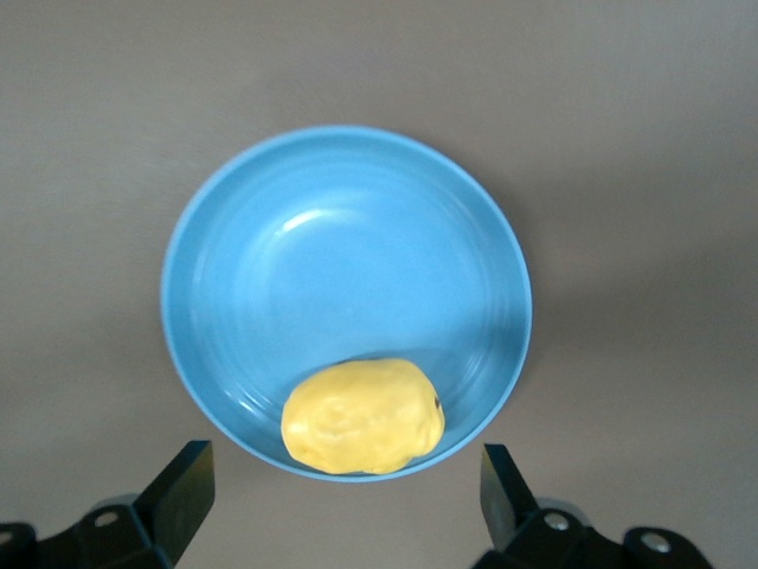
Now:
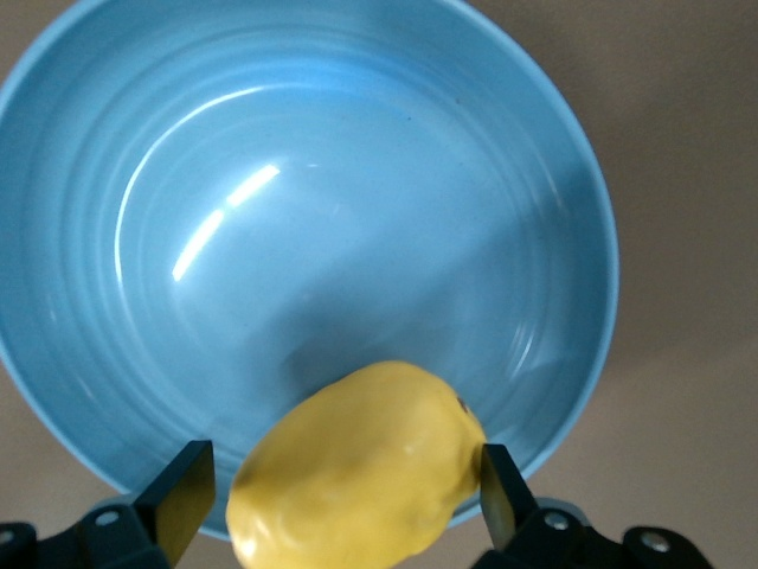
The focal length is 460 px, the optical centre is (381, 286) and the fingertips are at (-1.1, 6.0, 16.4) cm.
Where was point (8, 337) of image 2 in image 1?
[171, 284]
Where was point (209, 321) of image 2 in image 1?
[285, 301]
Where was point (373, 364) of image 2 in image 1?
[392, 358]
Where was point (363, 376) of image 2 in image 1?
[383, 362]
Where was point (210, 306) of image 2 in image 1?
[286, 292]
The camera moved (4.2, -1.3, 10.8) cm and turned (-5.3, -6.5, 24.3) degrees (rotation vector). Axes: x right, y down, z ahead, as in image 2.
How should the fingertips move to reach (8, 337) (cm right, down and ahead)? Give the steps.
Match in image 1: (171, 284)
Lens distortion: small
Corrected for the turn = (171, 284) rotated by (5.3, 6.5, -24.3) degrees = (238, 316)
Shift in x = 238 - 8 = 230 px
Pixels from centre = 238 - 381 = -143 px
Depth = (focal length * move right - pixels from centre * move ahead) / shift = (460 * 4.2 - (-143) * 10.8) / 230 = (1932 - (-1544.4)) / 230 = 3476.4 / 230 = 15.1 cm
Right of the camera: about -12.4 cm
Down from the camera: about 1.7 cm
Offset = (right, down, depth) - fingertips = (-12.4, 1.7, 15.1) - (-1.1, 6.0, 16.4) = (-11.3, -4.3, -1.3) cm
Is that point where the fingertips would close? no
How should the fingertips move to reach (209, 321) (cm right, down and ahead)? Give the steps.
Match in image 1: (285, 301)
Lens distortion: small
Corrected for the turn = (285, 301) rotated by (5.3, 6.5, -24.3) degrees = (343, 286)
Shift in x = 343 - 209 = 134 px
Pixels from centre = 343 - 381 = -38 px
Depth = (focal length * move right - pixels from centre * move ahead) / shift = (460 * 4.2 - (-38) * 10.8) / 134 = (1932 - (-410.4)) / 134 = 2342.4 / 134 = 17.5 cm
Right of the camera = (x - centre x) * depth / focal length = (209 - 381) * 17.5 / 460 = -6.5 cm
Down from the camera = (y - centre y) * depth / focal length = (321 - 286) * 17.5 / 460 = 1.3 cm
Offset = (right, down, depth) - fingertips = (-6.5, 1.3, 17.5) - (-1.1, 6.0, 16.4) = (-5.4, -4.7, 1.1) cm
Is that point where the fingertips would close? no
